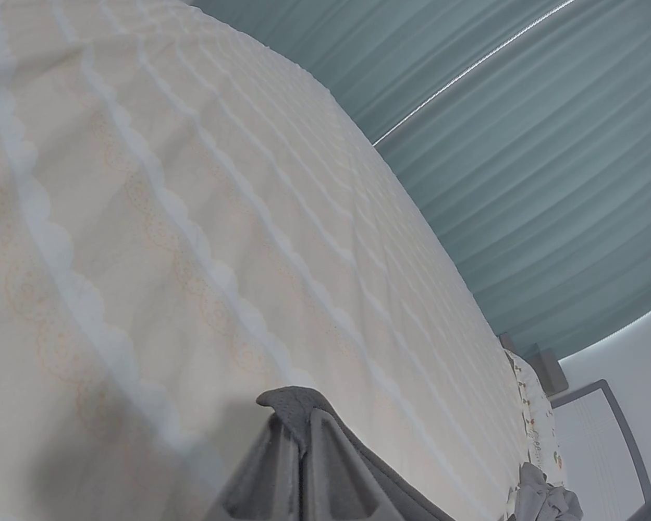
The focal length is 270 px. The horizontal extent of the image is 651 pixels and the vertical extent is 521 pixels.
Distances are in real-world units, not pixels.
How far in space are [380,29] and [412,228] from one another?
1.150m

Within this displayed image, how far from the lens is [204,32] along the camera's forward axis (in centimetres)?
37.4

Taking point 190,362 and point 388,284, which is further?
point 388,284

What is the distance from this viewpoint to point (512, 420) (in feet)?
2.123

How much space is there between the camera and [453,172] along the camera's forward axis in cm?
127.8

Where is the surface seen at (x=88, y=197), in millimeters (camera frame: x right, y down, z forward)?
(-122, -35, 108)

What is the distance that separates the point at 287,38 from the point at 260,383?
1.742 meters

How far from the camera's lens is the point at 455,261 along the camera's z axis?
4.677 feet

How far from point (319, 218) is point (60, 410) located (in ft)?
0.888

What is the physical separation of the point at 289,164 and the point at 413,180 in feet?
3.908

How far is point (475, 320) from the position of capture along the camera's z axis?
85.2cm

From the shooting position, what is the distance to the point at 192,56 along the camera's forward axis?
28.8 cm

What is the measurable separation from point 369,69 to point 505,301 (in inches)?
57.40

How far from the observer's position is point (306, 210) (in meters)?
0.285

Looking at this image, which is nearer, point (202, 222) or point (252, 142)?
point (202, 222)

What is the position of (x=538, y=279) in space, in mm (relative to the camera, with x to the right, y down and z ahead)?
(1185, 89, 1302)

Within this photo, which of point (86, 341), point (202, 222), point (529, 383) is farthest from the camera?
point (529, 383)

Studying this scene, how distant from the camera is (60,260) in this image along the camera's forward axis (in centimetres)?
8.5

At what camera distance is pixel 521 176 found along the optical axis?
116.9 centimetres

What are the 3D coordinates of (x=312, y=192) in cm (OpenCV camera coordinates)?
(-1.4, -8.1, 32.2)

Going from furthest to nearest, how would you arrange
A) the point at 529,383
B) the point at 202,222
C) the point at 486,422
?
the point at 529,383 > the point at 486,422 > the point at 202,222

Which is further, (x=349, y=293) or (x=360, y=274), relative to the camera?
(x=360, y=274)

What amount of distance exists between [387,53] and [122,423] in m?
1.598
